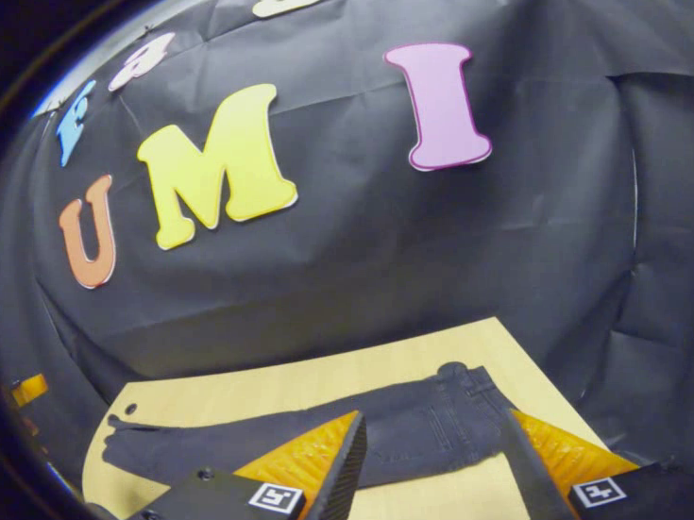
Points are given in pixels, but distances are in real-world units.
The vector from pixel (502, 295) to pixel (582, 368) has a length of forty-four centimetres.
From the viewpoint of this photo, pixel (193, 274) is sixty-two centimetres away.
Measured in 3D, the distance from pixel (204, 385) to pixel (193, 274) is thirty-one centimetres.
